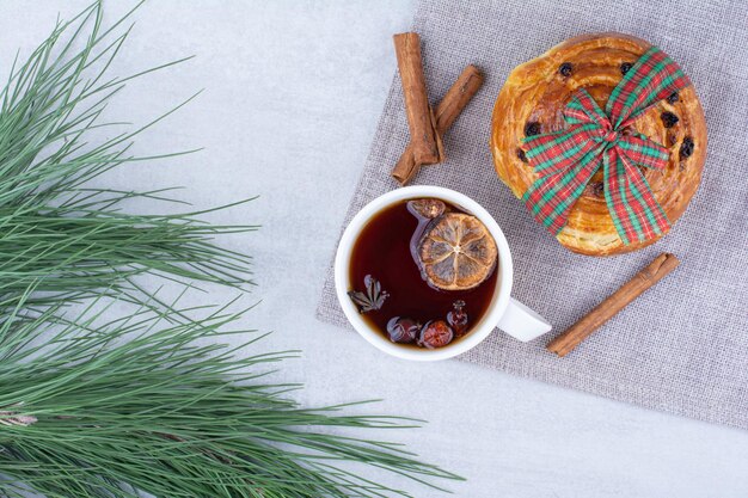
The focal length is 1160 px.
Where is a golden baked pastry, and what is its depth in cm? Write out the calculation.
Location: (546, 110)
Edges: (515, 69), (687, 203)
Size in the image = sqrt((687 - 515)^2 + (203 - 69)^2) = 218 px
Real size ≈ 10.9 cm
Depth = focal length * real size / size in the image = 1160 * 10.9 / 218 = 58.0 cm
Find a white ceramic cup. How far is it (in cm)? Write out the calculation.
Location: (492, 314)
Edges: (342, 238), (547, 331)
Size in the image = sqrt((547 - 342)^2 + (331 - 238)^2) = 225 px
Real size ≈ 11.6 cm
Depth = focal length * real size / size in the image = 1160 * 11.6 / 225 = 59.8 cm
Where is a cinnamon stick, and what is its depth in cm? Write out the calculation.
Location: (613, 303)
Edges: (552, 351), (674, 256)
Size in the image = sqrt((674 - 552)^2 + (351 - 256)^2) = 155 px
Real size ≈ 8.5 cm
Depth = focal length * real size / size in the image = 1160 * 8.5 / 155 = 63.6 cm
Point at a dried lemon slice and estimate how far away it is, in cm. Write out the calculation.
Location: (457, 252)
Edges: (433, 286), (479, 221)
Size in the image = sqrt((479 - 433)^2 + (286 - 221)^2) = 80 px
Real size ≈ 4.1 cm
Depth = focal length * real size / size in the image = 1160 * 4.1 / 80 = 59.5 cm
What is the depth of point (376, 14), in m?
0.660
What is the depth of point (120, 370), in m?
0.615
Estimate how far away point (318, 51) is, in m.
0.662
